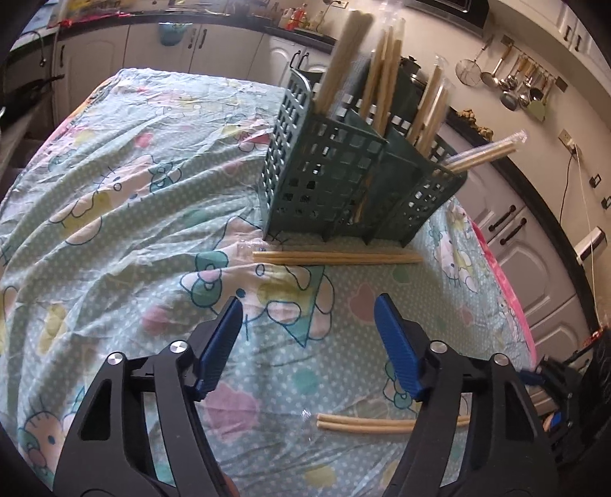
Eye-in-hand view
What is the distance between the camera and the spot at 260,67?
Approx. 114.2 centimeters.
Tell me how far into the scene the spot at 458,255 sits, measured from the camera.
Approx. 31.2 centimeters.
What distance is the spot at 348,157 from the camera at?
Approx. 15.1 centimeters.
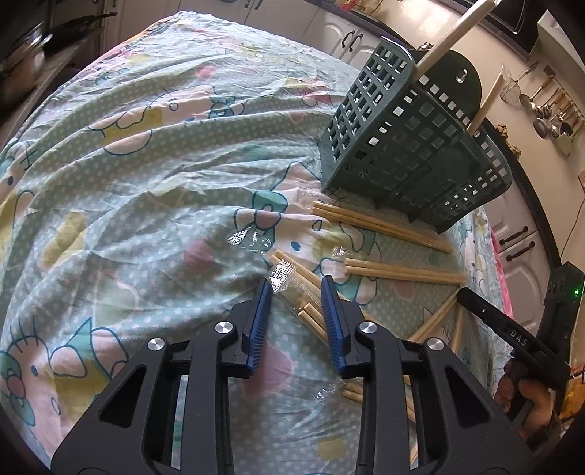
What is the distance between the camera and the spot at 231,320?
Approx. 8.8 centimeters.
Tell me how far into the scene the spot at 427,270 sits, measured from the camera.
Approx. 18.2 centimeters.
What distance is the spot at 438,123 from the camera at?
Approx. 11.4 centimeters.
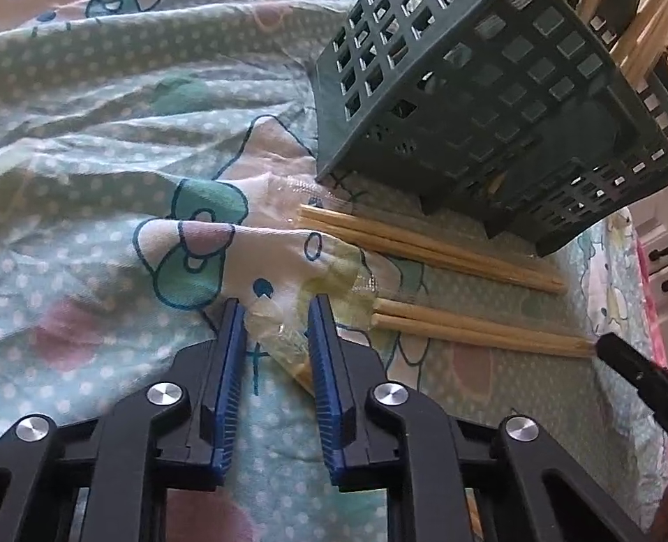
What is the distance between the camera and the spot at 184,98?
Approx. 13.5 centimeters.
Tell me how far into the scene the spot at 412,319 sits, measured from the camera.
Approx. 16.0 centimeters.
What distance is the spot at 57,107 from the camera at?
Approx. 10.5 centimeters.
